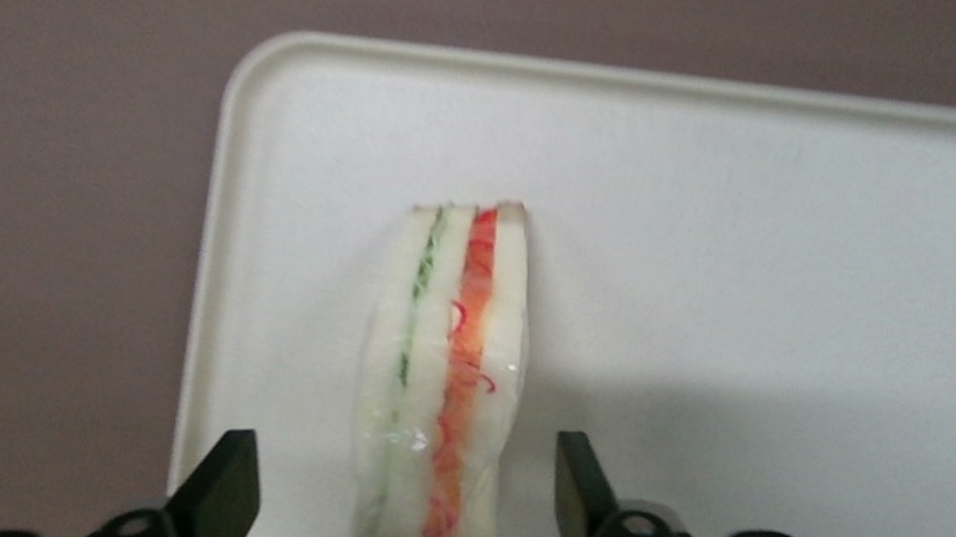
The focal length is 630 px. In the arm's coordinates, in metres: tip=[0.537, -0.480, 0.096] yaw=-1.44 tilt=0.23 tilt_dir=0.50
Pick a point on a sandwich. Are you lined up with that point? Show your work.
Sandwich: pixel (439, 403)
Spot straight below the gripper: (417, 437)
Offset right in the picture ~ 0.006 m
Offset up in the picture ~ 0.008 m
Picture right, in the arm's axes = (cos(yaw), sin(yaw)) = (cos(-1.44), sin(-1.44)) = (0.130, -0.991)
Picture up, in the arm's axes = (-sin(yaw), cos(yaw)) = (0.991, 0.130)
Move = offset right * picture right + offset up * picture up = 0.006 * (0.130, -0.991) + 0.008 * (0.991, 0.130) = (0.009, -0.005) m
Goal = tip + move = (0.537, -0.480) + (0.009, -0.005) = (0.546, -0.485) m
Distance to move = sqrt(0.009**2 + (-0.005)**2) = 0.010 m
Lined up (within 0.02 m)? 0.010 < 0.02, so yes
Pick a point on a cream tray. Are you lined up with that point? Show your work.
Cream tray: pixel (747, 273)
Spot straight below the gripper: (417, 437)
Offset right in the picture ~ 0.120 m
Offset up in the picture ~ 0.045 m
Picture right, in the arm's axes = (cos(yaw), sin(yaw)) = (cos(-1.44), sin(-1.44)) = (0.130, -0.991)
Picture up, in the arm's axes = (-sin(yaw), cos(yaw)) = (0.991, 0.130)
Move = offset right * picture right + offset up * picture up = 0.120 * (0.130, -0.991) + 0.045 * (0.991, 0.130) = (0.060, -0.113) m
Goal = tip + move = (0.537, -0.480) + (0.060, -0.113) = (0.597, -0.593) m
Distance to move = sqrt(0.060**2 + (-0.113)**2) = 0.128 m
Lined up (within 0.02 m)? 0.128 >= 0.02, so no
